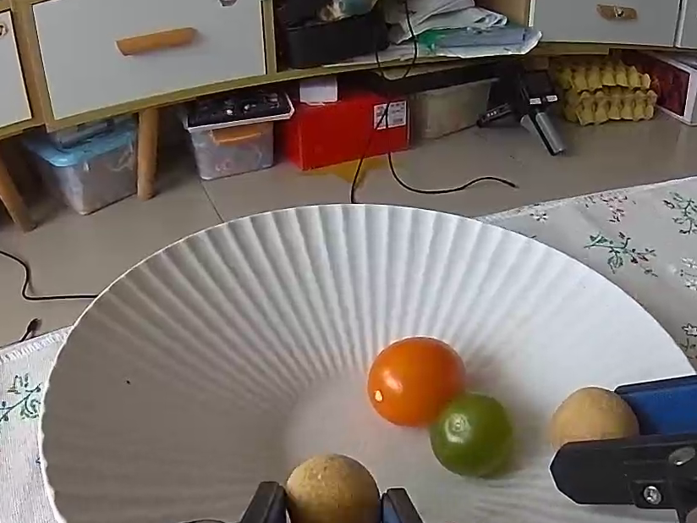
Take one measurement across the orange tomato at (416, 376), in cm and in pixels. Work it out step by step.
Actual span ≈ 3.2 cm
Edge pixels: (379, 415), (447, 345)
Apparent span = sqrt((447 - 379)^2 + (415 - 345)^2) = 98 px
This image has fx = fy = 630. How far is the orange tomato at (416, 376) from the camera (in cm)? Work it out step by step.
Depth = focal length * actual span / apparent span = 630 * 3.2 / 98 = 20.6 cm
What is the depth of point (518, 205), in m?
1.010
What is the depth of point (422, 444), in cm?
21.1
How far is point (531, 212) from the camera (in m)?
0.334
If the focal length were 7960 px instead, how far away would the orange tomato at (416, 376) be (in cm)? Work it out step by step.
Depth = focal length * actual span / apparent span = 7960 * 3.2 / 98 = 259.9 cm
